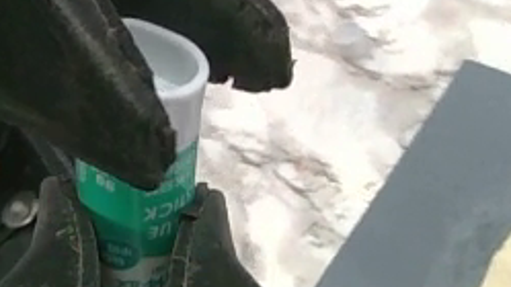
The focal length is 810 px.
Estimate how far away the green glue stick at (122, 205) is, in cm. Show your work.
True size: about 1.6 cm
Opposite edges: (79, 195), (179, 220)
Size in the image = sqrt((179 - 79)^2 + (220 - 195)^2) = 103 px
Distance from the camera = focal length * true size / size in the image = 810 * 1.6 / 103 = 12.6 cm
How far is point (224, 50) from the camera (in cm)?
11.1
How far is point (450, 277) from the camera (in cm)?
45.8
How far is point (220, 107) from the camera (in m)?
0.596
